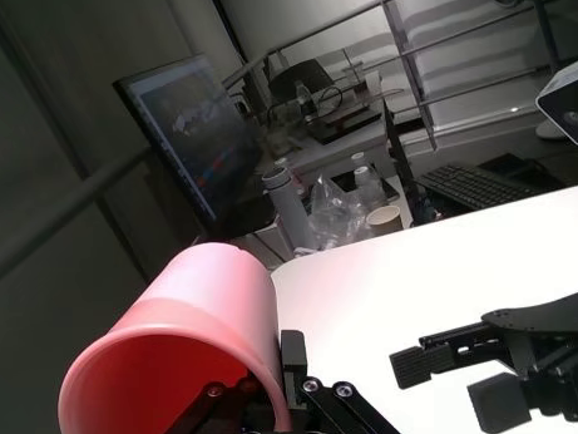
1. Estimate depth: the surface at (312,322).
Roughly 64.8 centimetres.
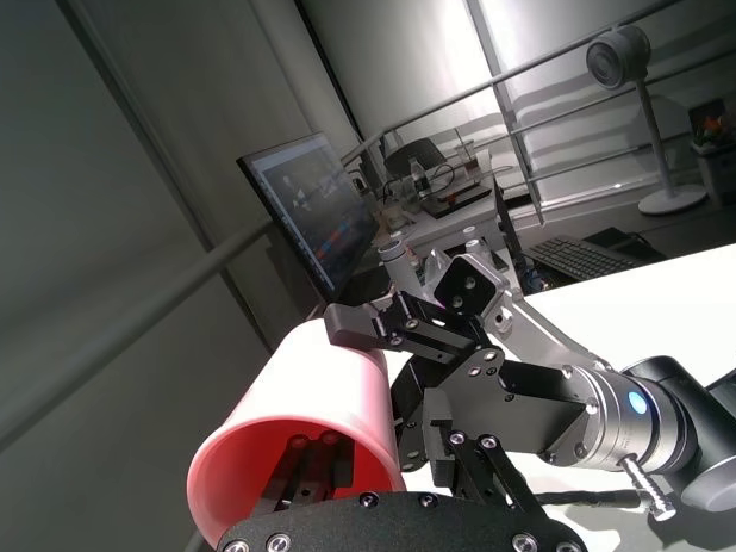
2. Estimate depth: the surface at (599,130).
Roughly 281.0 centimetres.
